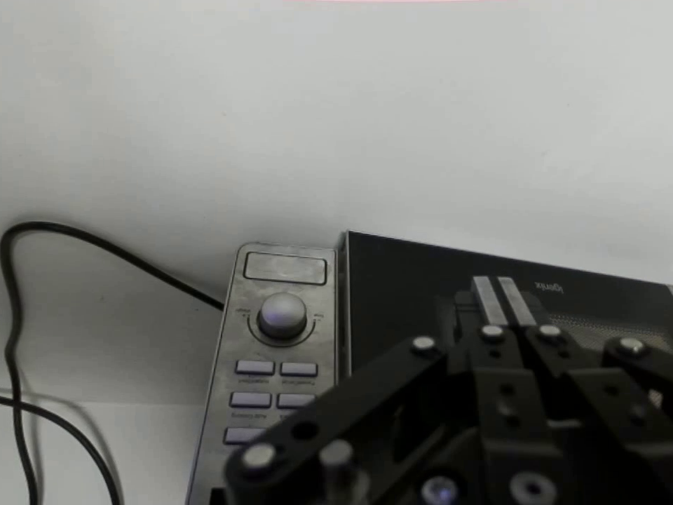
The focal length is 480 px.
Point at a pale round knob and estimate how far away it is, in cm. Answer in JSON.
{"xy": [282, 311], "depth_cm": 32.2}
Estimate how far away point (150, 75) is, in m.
0.290
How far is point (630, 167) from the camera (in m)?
0.379
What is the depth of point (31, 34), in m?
0.268
